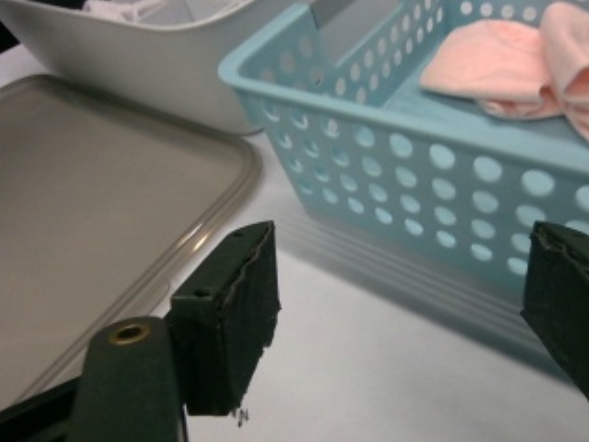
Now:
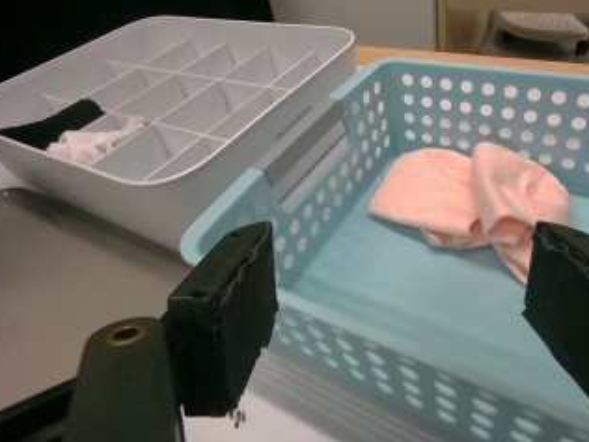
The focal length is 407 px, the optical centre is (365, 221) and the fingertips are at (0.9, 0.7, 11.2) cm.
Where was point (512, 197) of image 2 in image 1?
out of view
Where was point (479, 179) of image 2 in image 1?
[554, 36]
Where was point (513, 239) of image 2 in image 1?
out of view
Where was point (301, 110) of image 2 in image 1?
out of view
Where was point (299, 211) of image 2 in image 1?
[345, 69]
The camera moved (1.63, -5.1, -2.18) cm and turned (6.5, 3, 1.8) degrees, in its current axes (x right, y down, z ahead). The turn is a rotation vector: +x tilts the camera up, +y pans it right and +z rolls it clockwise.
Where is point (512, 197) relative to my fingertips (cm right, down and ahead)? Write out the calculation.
Match in image 1: out of view, so can't triangulate
Depth ~ 24.3 cm
Right of the camera = (x - centre x) * depth / focal length = (512 - 365) * 24.3 / 407 = 8.8 cm
Down from the camera = (y - centre y) * depth / focal length = (197 - 221) * 24.3 / 407 = -1.4 cm
From the fingertips = (right, down, depth) - fingertips = (8.8, -1.4, 24.3) - (0.9, 0.7, 11.2) = (7.9, -2.1, 13.1) cm
Would the fingertips close on that exact spot? no
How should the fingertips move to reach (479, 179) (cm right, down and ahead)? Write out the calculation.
Match in image 1: (554, 36)
Lens distortion: small
Corrected for the turn = (554, 36) rotated by (-6.5, -3, -1.8) degrees = (516, 87)
Parallax in y = 87 - 179 = -92 px
Pixels from centre = 87 - 221 = -134 px
Depth = (focal length * move down - pixels from centre * move ahead) / parallax = (407 * (-5.1) - (-134) * (-2.18)) / (-92) = (-2075.7 - 292.12) / (-92) = -2367.82 / (-92) = 25.7 cm
Right of the camera = (x - centre x) * depth / focal length = (479 - 365) * 25.7 / 407 = 7.2 cm
Down from the camera = (y - centre y) * depth / focal length = (179 - 221) * 25.7 / 407 = -2.7 cm
From the fingertips = (right, down, depth) - fingertips = (7.2, -2.7, 25.7) - (0.9, 0.7, 11.2) = (6.3, -3.4, 14.5) cm
Would the fingertips close on that exact spot? no
